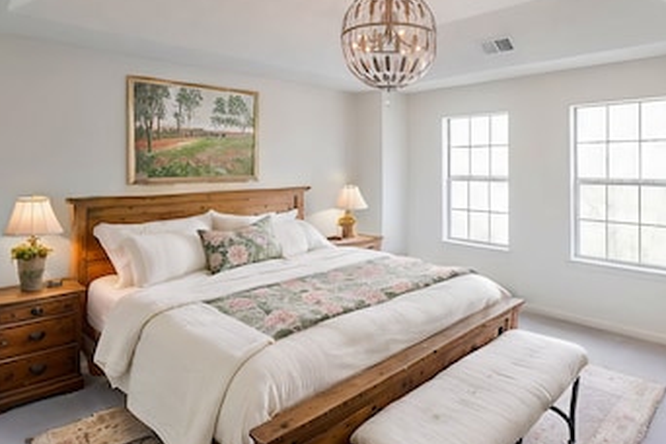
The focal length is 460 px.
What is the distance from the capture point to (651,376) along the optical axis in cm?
303

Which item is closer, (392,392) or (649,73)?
(392,392)

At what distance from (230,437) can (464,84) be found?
3.94 meters

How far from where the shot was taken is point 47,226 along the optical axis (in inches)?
132

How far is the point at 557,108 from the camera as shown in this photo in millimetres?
3956

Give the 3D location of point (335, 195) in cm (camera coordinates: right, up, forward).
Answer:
(10, 33, 534)

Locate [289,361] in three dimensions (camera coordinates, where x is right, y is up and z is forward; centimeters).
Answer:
(-15, -56, 204)

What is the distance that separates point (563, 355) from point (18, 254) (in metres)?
3.33

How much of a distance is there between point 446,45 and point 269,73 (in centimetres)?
174

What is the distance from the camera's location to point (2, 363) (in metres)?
3.20

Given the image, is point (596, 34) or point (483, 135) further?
point (483, 135)

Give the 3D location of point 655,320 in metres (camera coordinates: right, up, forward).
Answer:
(2.68, -0.81, 3.54)

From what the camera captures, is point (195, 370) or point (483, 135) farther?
point (483, 135)

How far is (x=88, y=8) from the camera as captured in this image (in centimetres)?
299

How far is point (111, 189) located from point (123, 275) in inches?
31.0

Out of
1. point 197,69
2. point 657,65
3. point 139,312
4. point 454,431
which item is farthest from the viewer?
point 197,69

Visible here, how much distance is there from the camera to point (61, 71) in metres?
3.58

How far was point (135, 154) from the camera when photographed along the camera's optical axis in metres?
3.94

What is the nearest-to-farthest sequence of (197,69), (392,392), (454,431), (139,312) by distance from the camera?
(454,431)
(392,392)
(139,312)
(197,69)

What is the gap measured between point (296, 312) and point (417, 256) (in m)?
3.26

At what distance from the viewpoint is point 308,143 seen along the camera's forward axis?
198 inches

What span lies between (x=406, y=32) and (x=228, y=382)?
1.71 metres

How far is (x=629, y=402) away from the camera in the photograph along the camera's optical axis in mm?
2738
